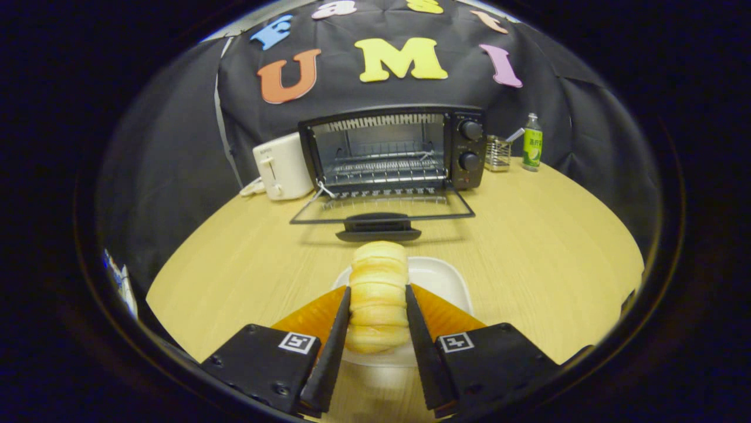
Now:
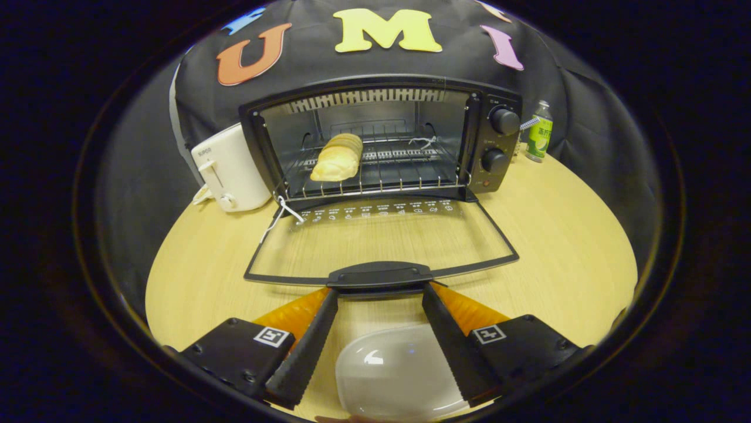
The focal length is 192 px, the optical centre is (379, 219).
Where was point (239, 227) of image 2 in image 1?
[280, 211]
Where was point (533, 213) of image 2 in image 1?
[513, 203]
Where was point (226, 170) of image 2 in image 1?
[281, 166]
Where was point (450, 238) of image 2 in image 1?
[435, 214]
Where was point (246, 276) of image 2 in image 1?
[290, 222]
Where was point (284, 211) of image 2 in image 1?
[321, 192]
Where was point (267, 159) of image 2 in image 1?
[314, 159]
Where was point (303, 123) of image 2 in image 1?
[337, 140]
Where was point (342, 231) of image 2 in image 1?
[360, 210]
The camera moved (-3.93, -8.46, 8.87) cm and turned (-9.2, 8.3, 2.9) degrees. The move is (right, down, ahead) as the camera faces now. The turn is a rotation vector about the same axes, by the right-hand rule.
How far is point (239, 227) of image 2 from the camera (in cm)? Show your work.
Match in image 1: (280, 211)
Lens distortion: too large to triangulate
Estimated depth ≈ 24.6 cm
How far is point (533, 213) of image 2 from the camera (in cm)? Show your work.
Match in image 1: (513, 203)
Lens distortion: too large to triangulate
Estimated depth ≈ 23.3 cm
